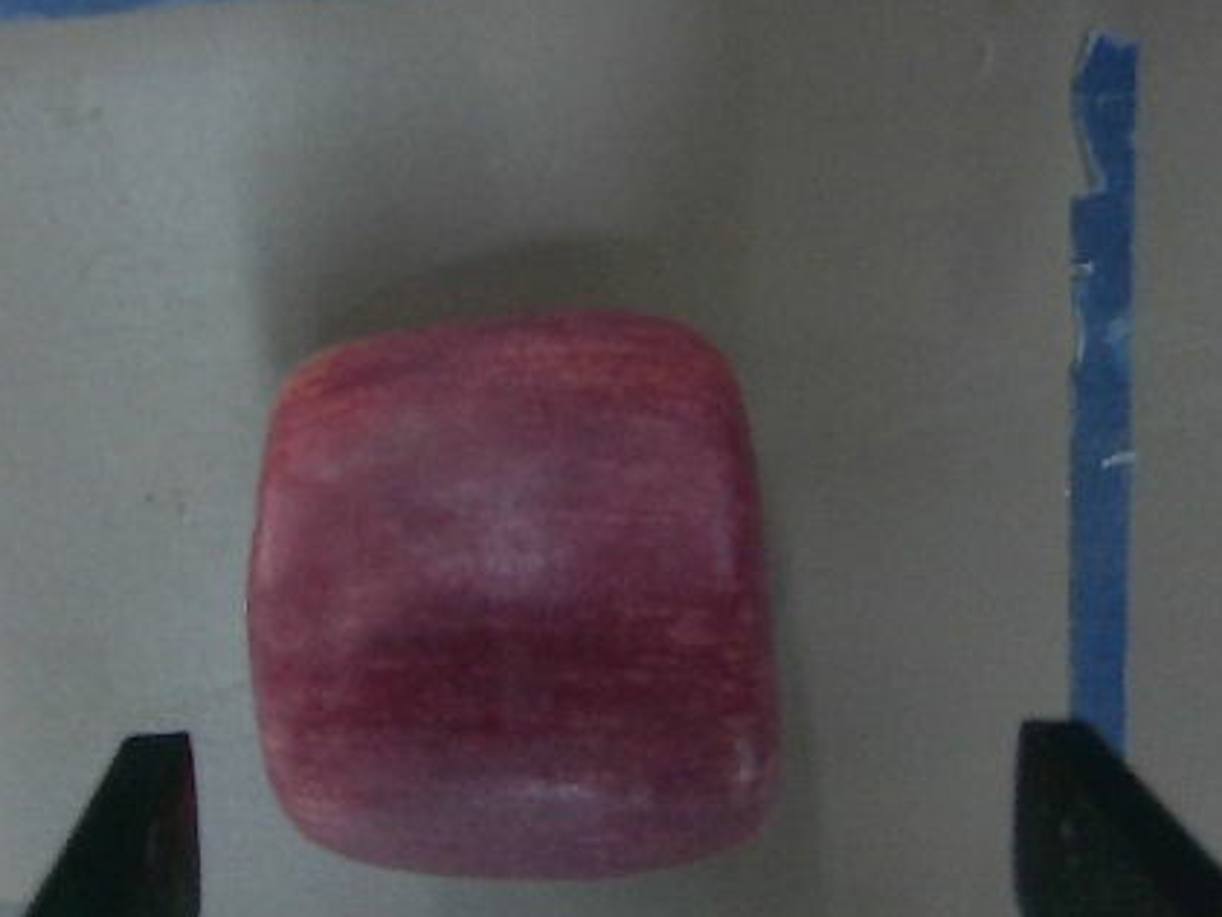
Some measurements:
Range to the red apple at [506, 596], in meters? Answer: 0.160m
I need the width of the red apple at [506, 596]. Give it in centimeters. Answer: 6.4cm
